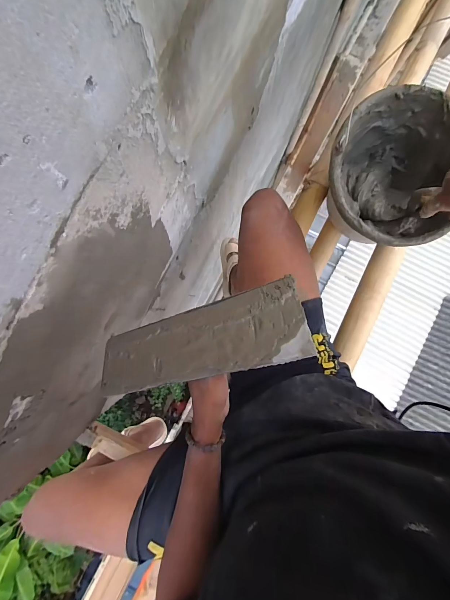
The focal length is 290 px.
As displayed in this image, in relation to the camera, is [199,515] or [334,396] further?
[334,396]

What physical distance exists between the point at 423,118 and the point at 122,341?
694 millimetres

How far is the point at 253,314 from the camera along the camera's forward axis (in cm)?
38.6

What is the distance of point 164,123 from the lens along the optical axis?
13.06 inches

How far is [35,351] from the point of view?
30.8 cm

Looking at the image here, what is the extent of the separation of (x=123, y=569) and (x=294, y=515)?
60.6 centimetres

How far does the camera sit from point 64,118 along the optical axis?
0.646 feet

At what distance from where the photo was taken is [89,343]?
1.452 feet

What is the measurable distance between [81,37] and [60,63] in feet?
0.078

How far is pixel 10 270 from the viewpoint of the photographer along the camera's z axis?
0.220 m

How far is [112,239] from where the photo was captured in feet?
1.149

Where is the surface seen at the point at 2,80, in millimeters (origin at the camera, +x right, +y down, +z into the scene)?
(-118, -117, 149)

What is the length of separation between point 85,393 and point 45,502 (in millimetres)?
284

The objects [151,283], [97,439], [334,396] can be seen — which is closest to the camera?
[334,396]

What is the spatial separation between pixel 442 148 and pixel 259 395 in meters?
0.567

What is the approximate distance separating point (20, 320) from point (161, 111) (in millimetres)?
262

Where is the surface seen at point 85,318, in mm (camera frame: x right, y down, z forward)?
(-186, 23, 388)

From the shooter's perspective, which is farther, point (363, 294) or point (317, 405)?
point (363, 294)

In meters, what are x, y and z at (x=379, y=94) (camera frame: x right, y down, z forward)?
(0.280, -0.374, 0.501)

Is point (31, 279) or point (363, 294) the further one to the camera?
point (363, 294)

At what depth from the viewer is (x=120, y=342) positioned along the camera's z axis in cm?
43.8

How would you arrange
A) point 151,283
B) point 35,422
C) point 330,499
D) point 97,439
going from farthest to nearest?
point 97,439 > point 151,283 > point 35,422 > point 330,499

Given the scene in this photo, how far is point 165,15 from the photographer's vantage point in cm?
24.0
